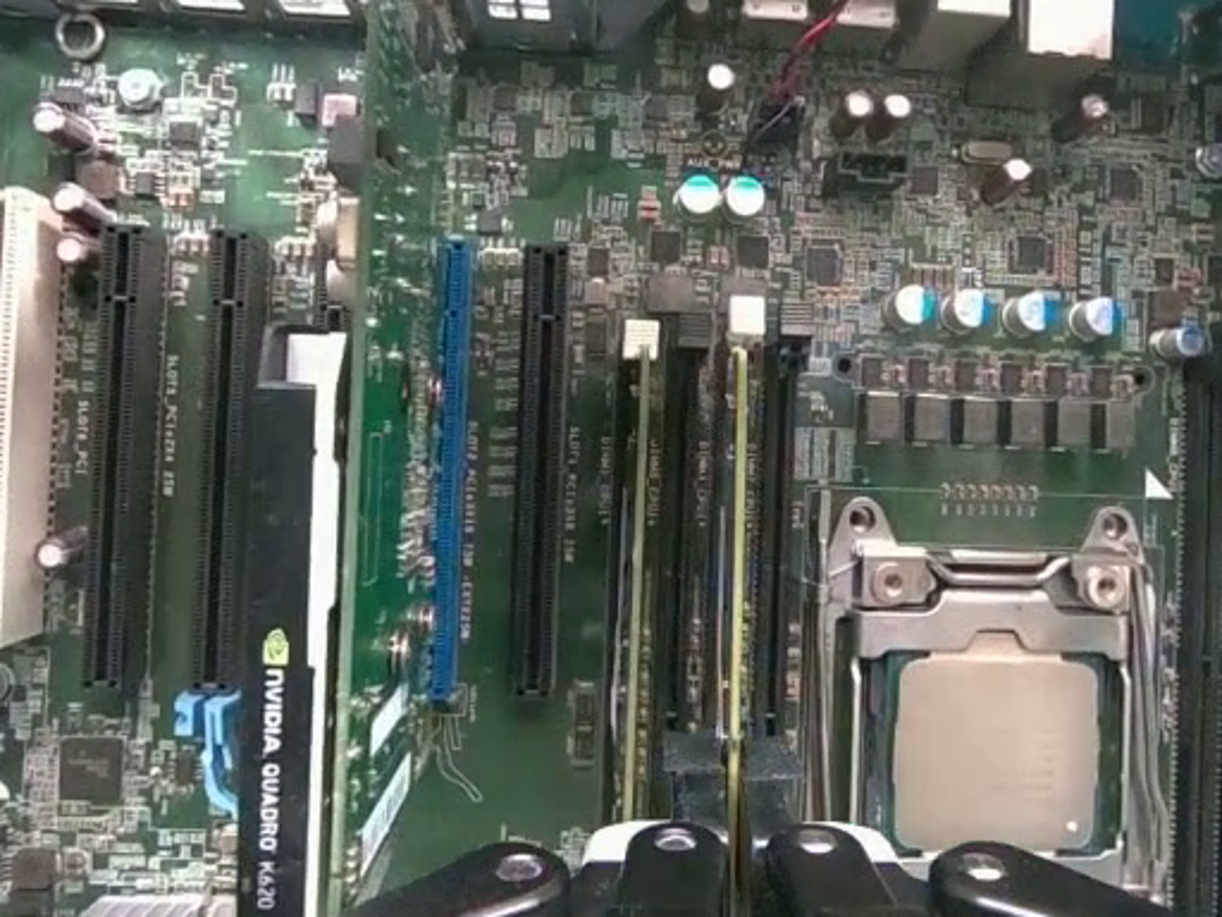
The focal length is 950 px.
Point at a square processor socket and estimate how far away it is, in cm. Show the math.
Pixel: (996, 722)
Edge pixels: (893, 743), (1099, 743)
Apparent size = 1099 - 893 = 206 px
Actual size ≈ 4.4 cm
Distance = focal length * actual size / apparent size = 950 * 4.4 / 206 = 20.3 cm
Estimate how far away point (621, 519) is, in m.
0.194
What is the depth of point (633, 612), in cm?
18.9
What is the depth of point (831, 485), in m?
0.200
